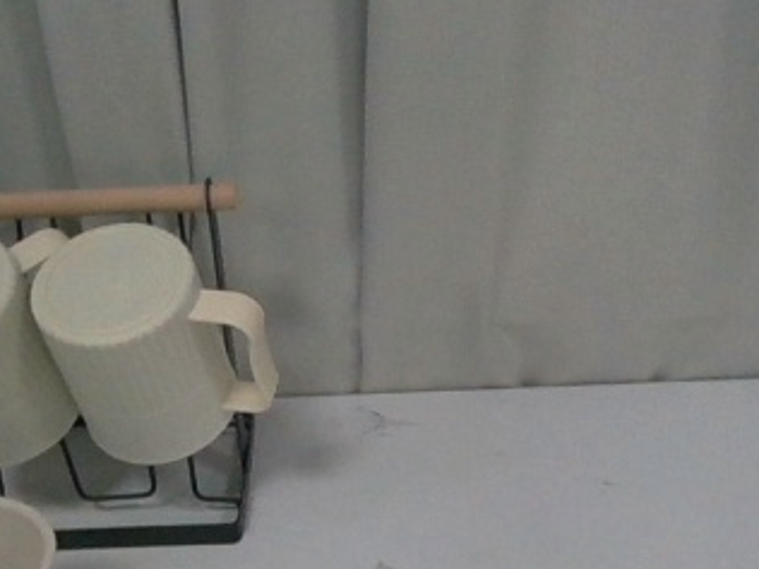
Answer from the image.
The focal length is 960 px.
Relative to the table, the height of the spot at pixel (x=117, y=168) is 0.176 m.
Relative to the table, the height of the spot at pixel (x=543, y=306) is 0.069 m.
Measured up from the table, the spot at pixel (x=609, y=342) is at 0.038 m.
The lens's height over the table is 0.337 m.
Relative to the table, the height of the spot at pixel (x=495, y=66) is 0.224 m.
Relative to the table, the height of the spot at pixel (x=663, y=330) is 0.046 m.
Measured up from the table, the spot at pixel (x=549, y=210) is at 0.138 m.
